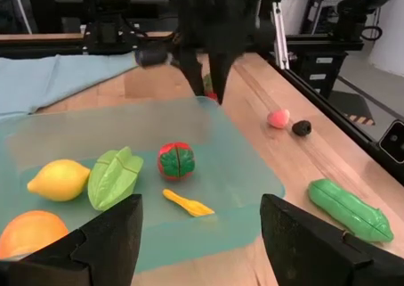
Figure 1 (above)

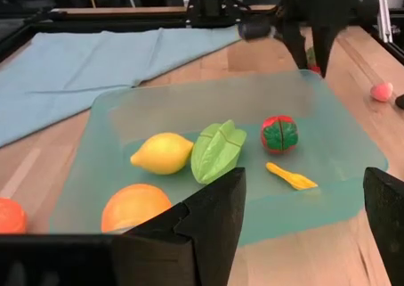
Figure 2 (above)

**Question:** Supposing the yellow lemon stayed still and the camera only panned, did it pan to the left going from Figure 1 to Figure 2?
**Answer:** Yes.

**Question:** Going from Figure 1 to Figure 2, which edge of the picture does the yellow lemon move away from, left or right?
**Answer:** Left.

